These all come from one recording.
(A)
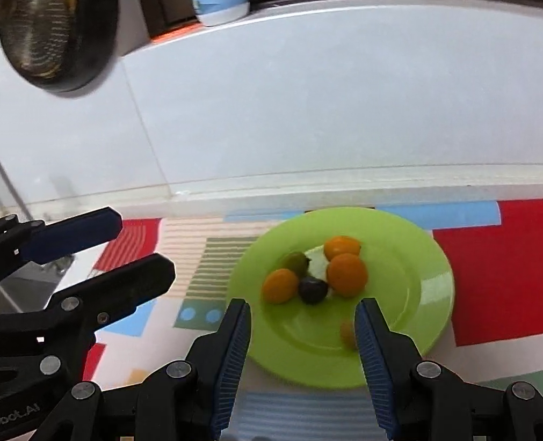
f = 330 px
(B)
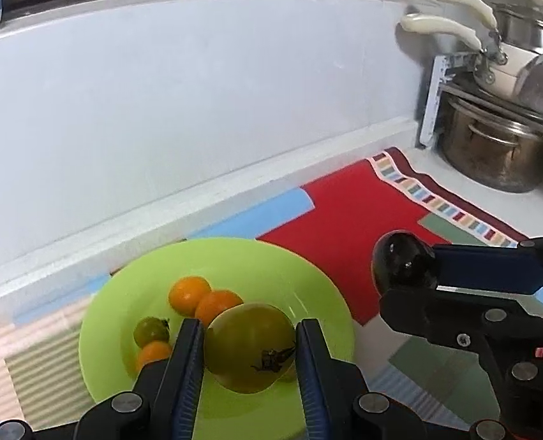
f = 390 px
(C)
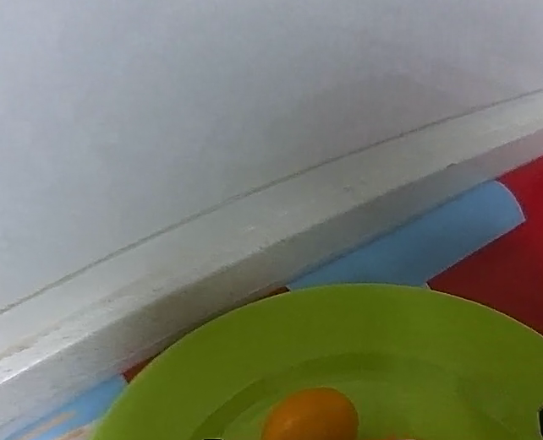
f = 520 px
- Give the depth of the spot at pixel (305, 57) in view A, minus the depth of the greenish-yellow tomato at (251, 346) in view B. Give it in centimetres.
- 19.3 cm.
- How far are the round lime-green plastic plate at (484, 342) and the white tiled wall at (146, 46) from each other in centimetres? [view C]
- 17.8 cm.
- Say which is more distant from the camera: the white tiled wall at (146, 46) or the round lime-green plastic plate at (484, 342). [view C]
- The round lime-green plastic plate.
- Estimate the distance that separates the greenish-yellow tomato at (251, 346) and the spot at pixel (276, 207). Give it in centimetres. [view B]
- 33.7 cm.
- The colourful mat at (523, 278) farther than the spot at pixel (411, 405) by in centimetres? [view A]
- 19.7 cm.
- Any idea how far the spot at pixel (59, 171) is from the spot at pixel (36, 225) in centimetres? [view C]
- 2.2 cm.
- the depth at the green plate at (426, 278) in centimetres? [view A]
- 28.5 cm.
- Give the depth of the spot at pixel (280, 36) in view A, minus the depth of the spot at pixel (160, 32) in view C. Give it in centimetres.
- 11.8 cm.
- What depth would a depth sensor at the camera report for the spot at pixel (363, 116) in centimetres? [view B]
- 52.3 cm.
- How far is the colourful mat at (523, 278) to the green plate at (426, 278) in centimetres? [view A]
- 11.2 cm.
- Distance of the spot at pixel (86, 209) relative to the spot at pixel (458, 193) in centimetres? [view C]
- 20.5 cm.
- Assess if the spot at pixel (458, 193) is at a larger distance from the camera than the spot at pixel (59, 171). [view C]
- Yes.
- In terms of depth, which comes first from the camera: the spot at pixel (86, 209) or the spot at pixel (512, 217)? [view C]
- The spot at pixel (86, 209).
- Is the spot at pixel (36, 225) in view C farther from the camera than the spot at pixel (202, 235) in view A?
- No.
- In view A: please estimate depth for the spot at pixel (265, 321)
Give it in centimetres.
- 29.7 cm.
